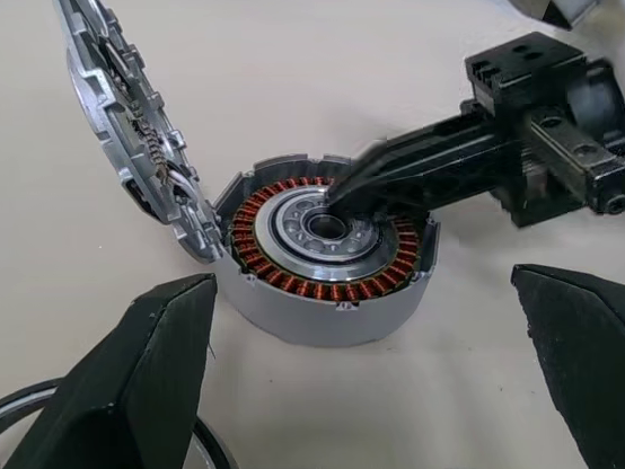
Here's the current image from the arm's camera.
Camera distance of the housing near (333, 248)? Use a full sentence. Answer: The camera is separated from the housing near (333, 248) by 16.1 cm.
What's the depth of the surface at (575, 192) in this frame? Use a full sentence. Answer: By my estimate, the surface at (575, 192) is 11.9 cm from the camera.
Can you estimate how far the housing near (333, 248) is from the surface at (414, 150)? Use a full sentence. Answer: Taking depth into account, the surface at (414, 150) and the housing near (333, 248) are 4.5 cm apart.
Please tell me the depth of the surface at (225, 386) as seen from the camera. Use a full sentence. Answer: In this image, the depth of the surface at (225, 386) is roughly 13.9 cm.
